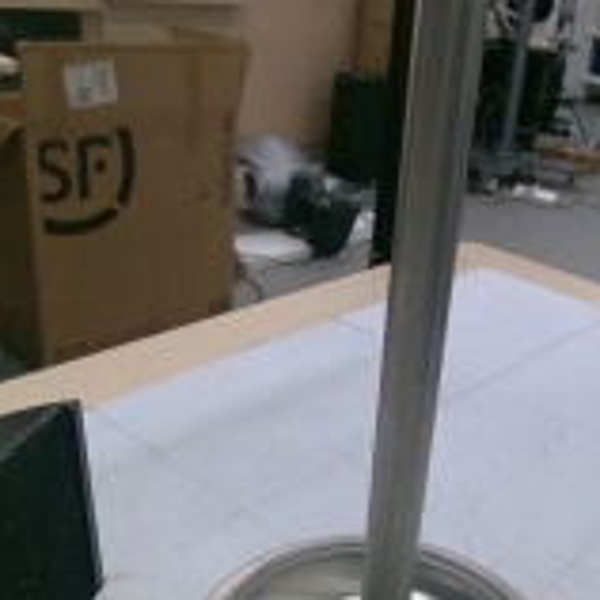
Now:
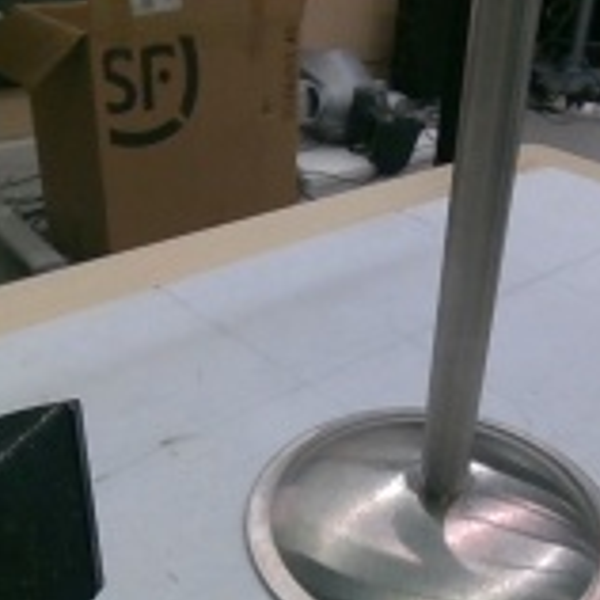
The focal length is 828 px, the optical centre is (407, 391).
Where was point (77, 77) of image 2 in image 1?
[11, 167]
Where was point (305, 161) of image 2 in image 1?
[243, 245]
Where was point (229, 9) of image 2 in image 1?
[166, 101]
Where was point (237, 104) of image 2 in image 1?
[174, 192]
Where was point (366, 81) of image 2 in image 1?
[303, 166]
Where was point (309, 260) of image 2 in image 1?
[246, 373]
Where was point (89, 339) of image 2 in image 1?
hidden
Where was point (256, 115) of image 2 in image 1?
[193, 203]
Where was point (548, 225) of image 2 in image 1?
[483, 329]
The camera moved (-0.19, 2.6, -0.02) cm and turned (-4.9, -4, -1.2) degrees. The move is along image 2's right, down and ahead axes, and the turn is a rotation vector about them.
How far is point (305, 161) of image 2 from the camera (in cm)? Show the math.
Same point in image 1: (243, 245)
Lens distortion: small
With the camera's turn undone = (243, 245) rotated by (4.9, 4, 1.2) degrees = (304, 170)
Shift in y = 170 - 161 = 9 px, too small to triangulate
Estimated depth ≈ 254.3 cm
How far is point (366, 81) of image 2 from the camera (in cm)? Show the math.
Same point in image 1: (303, 166)
Lens distortion: small
With the camera's turn undone = (303, 166) rotated by (4.9, 4, 1.2) degrees = (365, 88)
Shift in y = 88 - 81 = 7 px, too small to triangulate
Estimated depth ≈ 268.4 cm
